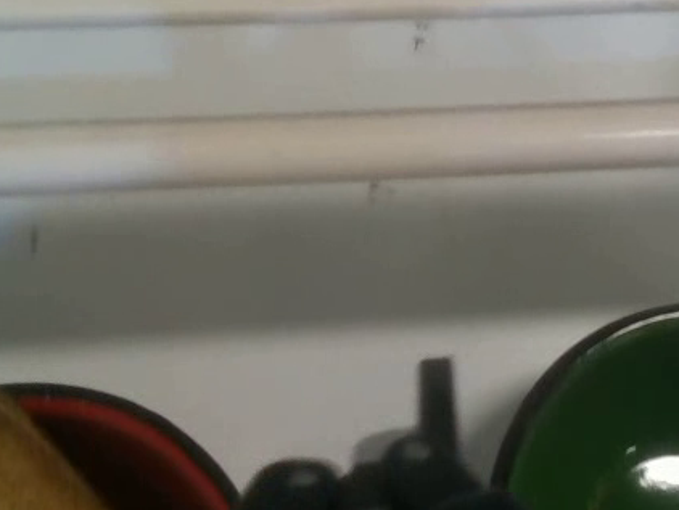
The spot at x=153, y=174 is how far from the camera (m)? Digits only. 0.270
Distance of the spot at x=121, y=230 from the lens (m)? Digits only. 0.379
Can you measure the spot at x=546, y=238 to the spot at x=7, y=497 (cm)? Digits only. 21.2
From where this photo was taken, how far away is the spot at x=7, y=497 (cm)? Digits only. 26.1
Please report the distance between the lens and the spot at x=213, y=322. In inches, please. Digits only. 14.3
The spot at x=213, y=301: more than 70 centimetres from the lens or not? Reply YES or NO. NO.
